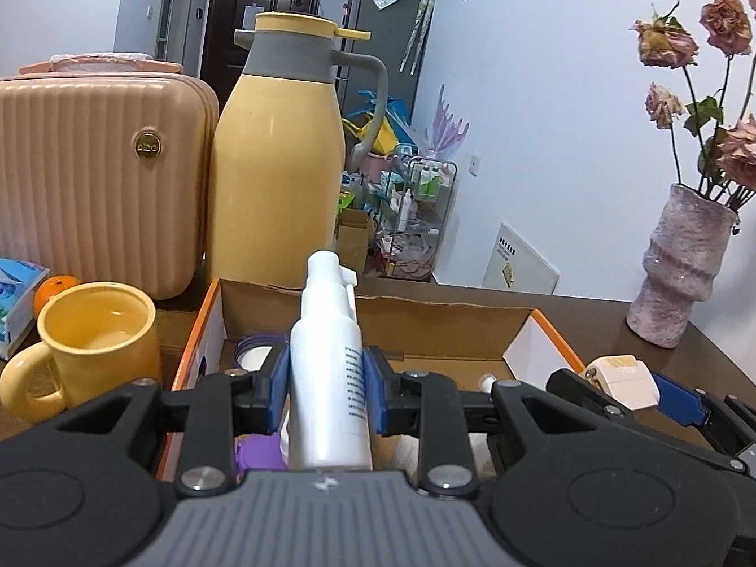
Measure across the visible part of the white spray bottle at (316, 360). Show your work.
Actual size ≈ 2.3 cm
Edges: (291, 360), (361, 360)
Size in the image = 361 - 291 = 70 px
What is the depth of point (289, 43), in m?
0.354
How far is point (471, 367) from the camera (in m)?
0.416
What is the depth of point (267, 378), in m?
0.112
